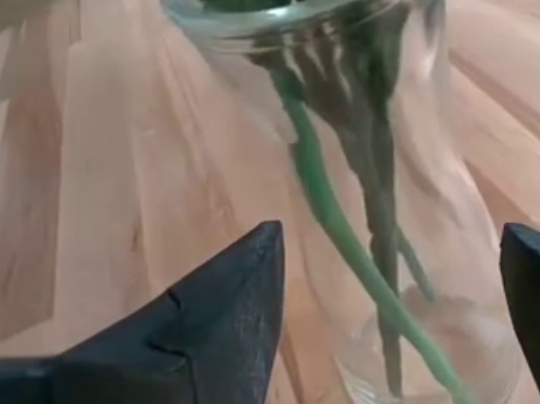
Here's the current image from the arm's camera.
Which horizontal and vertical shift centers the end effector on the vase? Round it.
Left: 0.01 metres, up: 0.04 metres
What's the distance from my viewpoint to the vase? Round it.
Approximately 0.08 metres
